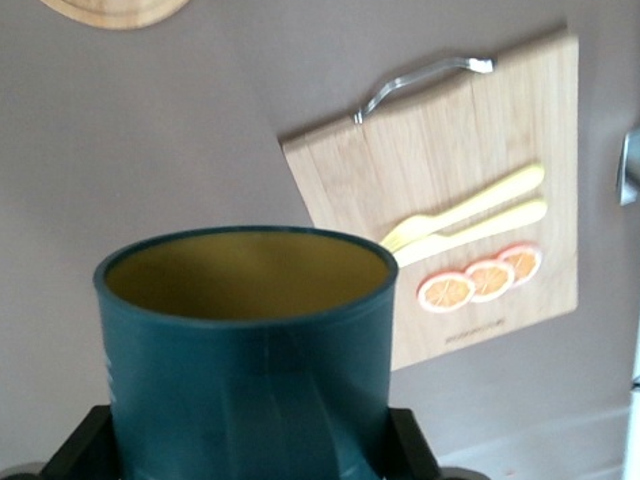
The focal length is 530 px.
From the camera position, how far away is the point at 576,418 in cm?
81.1

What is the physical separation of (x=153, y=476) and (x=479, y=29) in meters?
0.392

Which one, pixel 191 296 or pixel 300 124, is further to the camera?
pixel 300 124

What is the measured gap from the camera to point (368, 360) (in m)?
0.120

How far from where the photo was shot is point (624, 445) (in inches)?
35.30

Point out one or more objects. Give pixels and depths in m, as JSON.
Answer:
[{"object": "cup", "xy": [250, 389], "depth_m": 0.104}]

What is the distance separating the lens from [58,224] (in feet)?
1.439

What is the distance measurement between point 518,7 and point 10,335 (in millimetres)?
542

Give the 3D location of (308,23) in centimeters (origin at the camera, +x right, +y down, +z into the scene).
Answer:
(-0.9, -15.5, 37.7)

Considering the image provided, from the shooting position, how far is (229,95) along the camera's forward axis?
1.307ft

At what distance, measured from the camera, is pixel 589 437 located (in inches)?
33.74

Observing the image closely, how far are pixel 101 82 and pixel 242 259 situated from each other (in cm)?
27.4

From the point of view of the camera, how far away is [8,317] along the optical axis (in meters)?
0.491

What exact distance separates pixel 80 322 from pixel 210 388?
465mm

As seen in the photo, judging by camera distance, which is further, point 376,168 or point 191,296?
point 376,168

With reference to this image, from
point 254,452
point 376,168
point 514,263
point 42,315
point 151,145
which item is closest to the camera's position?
point 254,452

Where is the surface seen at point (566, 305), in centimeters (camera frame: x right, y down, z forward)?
(27.8, 7.5, 61.2)

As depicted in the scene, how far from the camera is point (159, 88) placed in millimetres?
385
